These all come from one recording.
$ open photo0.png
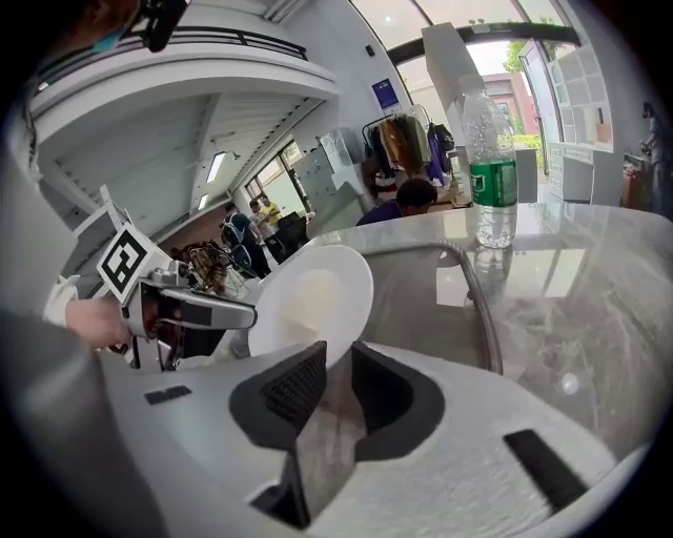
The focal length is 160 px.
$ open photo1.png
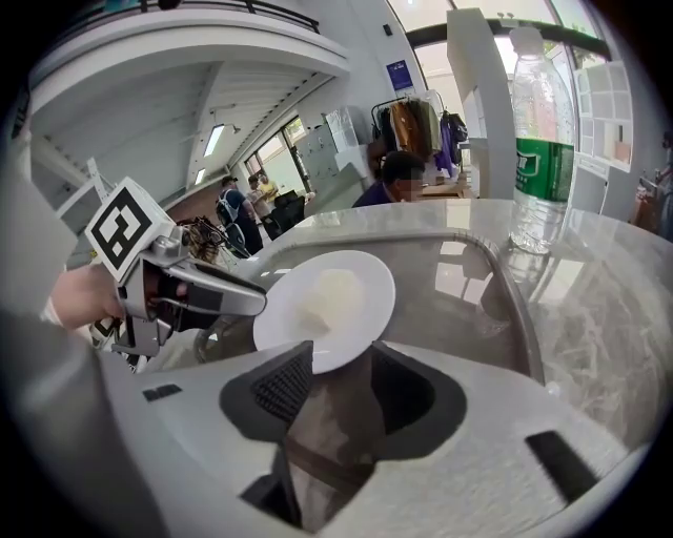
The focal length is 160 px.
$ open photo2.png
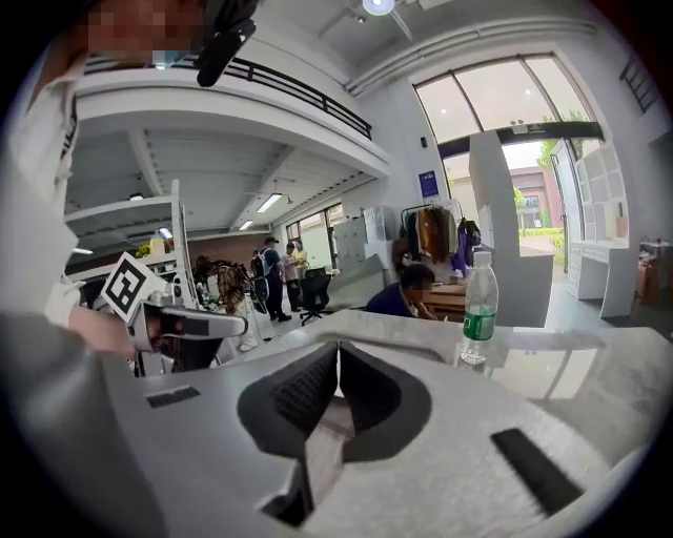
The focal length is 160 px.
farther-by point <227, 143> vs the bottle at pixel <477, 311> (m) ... 1.36
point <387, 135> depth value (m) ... 2.81
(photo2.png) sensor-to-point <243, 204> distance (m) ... 3.73
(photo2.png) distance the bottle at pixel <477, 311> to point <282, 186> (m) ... 3.97
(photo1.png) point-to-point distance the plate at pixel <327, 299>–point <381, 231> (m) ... 0.15
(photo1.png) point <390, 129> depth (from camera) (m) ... 1.78
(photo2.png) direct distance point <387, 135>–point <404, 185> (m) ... 1.27
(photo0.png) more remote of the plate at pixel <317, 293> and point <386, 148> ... point <386, 148>
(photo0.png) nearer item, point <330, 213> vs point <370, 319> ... point <370, 319>
